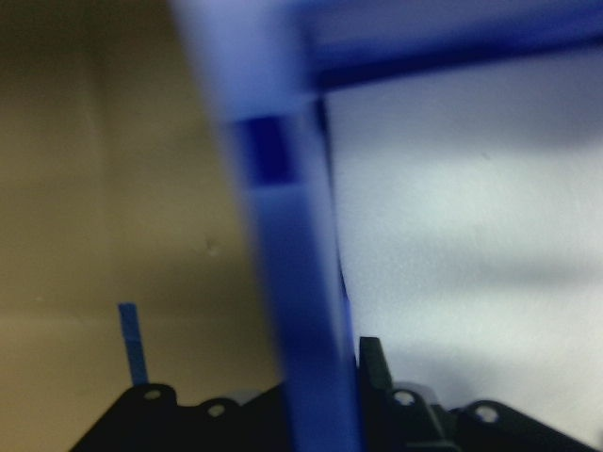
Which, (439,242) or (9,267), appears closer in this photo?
(439,242)

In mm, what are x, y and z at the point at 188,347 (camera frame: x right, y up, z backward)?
(-63, -65, -237)

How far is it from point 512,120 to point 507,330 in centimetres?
9.7

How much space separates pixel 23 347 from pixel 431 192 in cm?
23.6

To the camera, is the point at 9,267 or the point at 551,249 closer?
the point at 551,249

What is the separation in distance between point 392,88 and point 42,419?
0.880 ft

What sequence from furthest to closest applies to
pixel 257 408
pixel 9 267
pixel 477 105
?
pixel 9 267, pixel 477 105, pixel 257 408

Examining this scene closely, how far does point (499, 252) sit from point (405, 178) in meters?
0.06

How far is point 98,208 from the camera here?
0.719ft

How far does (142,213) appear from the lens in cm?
21.8

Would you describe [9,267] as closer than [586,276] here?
No

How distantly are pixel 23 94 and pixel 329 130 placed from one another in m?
0.15

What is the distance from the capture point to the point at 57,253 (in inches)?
8.95

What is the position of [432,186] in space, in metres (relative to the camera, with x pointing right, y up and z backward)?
(0.057, 0.018, -0.195)

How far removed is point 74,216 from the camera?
0.725ft

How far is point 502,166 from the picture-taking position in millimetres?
189

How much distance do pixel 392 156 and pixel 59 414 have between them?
0.24 m

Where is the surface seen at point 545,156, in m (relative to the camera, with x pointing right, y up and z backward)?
(0.103, 0.030, -0.187)

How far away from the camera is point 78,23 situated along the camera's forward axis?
197mm

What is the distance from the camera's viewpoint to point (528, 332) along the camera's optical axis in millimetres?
203

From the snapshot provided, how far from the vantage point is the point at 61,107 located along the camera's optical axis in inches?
8.15

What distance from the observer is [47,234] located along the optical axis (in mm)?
225

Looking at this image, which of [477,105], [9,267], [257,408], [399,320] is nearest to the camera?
[257,408]
